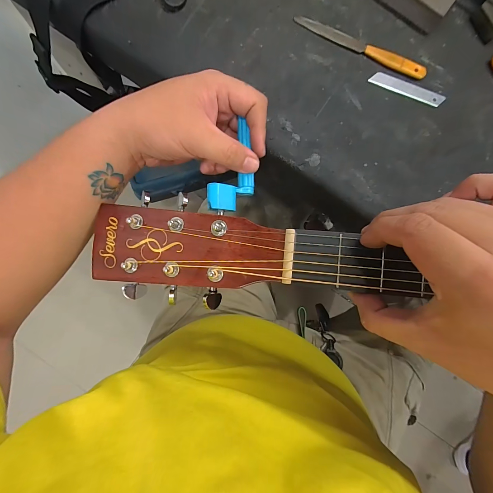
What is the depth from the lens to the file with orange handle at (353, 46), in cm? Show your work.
Opposite edges: (293, 19), (426, 75)
True size parallel to the image plane ≈ 19.2 cm
Apparent size = sqrt((426 - 293)^2 + (75 - 19)^2) = 144 px
Focal length ≈ 260 px
Distance = focal length * true size / apparent size = 260 * 19.2 / 144 = 34.7 cm
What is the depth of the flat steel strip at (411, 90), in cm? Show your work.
Opposite edges: (372, 76), (442, 102)
True size parallel to the image plane ≈ 10.1 cm
Apparent size = sqrt((442 - 372)^2 + (102 - 76)^2) = 75 px
Distance = focal length * true size / apparent size = 260 * 10.1 / 75 = 35.0 cm
